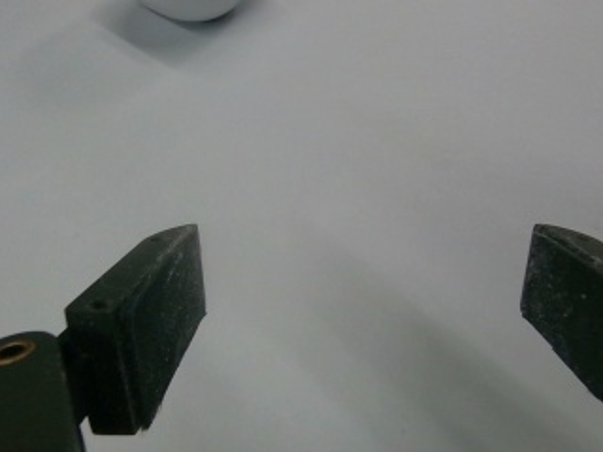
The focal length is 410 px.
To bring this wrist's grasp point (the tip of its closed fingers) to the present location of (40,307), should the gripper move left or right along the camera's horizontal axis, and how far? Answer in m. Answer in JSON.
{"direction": "left", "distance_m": 0.128}

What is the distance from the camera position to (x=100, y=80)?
27.6cm

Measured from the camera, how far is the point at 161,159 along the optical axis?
8.53 inches

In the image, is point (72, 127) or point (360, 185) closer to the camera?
point (360, 185)

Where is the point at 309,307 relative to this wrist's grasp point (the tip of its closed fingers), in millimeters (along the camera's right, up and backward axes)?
(-14, -24, -39)

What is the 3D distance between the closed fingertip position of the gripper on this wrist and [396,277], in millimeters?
42

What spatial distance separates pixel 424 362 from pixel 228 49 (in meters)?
0.220

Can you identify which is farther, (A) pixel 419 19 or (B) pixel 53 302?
(A) pixel 419 19

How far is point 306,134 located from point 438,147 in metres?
0.063

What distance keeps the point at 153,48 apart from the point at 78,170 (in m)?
0.108

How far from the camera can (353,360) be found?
13.6 cm

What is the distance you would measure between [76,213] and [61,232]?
0.011m

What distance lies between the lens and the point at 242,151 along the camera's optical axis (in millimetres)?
205

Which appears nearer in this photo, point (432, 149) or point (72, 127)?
point (432, 149)

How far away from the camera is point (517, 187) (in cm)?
15.5

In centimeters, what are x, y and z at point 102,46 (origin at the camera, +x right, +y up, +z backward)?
(-14.2, 12.9, -30.3)

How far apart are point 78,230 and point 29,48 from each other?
21.4cm

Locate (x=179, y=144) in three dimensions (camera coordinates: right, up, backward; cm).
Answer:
(-6.3, 4.3, -21.9)

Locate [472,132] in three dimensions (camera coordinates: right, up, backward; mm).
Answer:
(75, 41, -175)

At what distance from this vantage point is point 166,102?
0.800 ft

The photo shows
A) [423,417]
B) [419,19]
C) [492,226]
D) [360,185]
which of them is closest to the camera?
[423,417]

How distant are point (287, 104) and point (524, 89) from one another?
116 millimetres

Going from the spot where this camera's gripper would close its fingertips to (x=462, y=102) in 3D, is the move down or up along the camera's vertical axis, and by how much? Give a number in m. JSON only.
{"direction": "up", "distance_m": 0.064}

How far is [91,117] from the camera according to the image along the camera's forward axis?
25.4 centimetres

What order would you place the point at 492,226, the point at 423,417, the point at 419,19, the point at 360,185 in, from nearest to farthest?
the point at 423,417 < the point at 492,226 < the point at 360,185 < the point at 419,19

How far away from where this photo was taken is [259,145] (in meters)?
0.204

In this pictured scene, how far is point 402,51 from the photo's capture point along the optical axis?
21.8 centimetres
